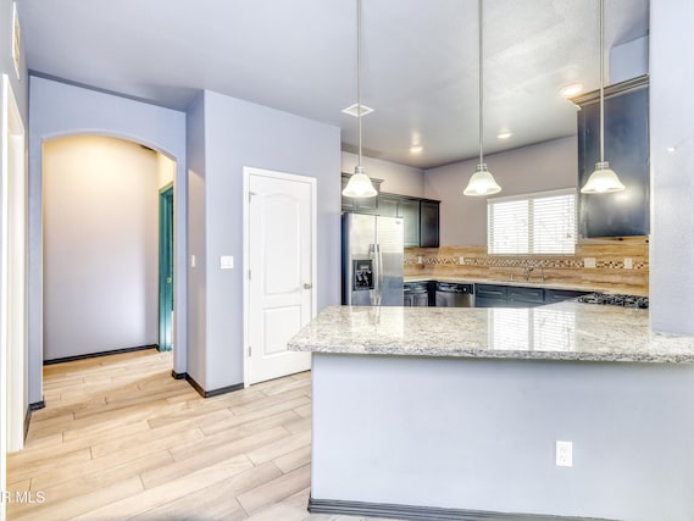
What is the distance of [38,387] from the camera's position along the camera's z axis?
122 inches

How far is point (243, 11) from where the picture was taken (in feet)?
7.44

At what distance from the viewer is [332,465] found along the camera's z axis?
1.79 m

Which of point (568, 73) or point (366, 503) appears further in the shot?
point (568, 73)

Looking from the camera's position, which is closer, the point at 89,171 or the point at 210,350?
the point at 210,350

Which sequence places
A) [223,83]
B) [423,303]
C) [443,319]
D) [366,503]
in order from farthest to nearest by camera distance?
[423,303]
[223,83]
[443,319]
[366,503]

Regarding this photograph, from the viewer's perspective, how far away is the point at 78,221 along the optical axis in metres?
4.47

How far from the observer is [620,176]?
2.37 m

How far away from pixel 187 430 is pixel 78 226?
313cm

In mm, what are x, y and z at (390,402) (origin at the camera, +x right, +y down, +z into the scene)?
(206, 662, 1748)

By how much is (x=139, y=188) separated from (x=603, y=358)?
5.21 metres

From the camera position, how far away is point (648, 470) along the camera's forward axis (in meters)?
1.58

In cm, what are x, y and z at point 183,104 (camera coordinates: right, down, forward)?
(-157, -150, 360)

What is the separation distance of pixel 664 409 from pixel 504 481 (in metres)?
0.74

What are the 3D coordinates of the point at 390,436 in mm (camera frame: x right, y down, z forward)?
(206, 824, 1752)

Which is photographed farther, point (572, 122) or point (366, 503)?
point (572, 122)

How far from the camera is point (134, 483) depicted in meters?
2.09

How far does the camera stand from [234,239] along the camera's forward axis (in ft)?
11.5

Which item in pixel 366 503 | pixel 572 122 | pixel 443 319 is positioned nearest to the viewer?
pixel 366 503

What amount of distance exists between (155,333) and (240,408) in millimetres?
2521

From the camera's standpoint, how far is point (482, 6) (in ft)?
7.17

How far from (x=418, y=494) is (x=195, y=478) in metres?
1.27

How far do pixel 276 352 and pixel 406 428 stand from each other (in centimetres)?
231
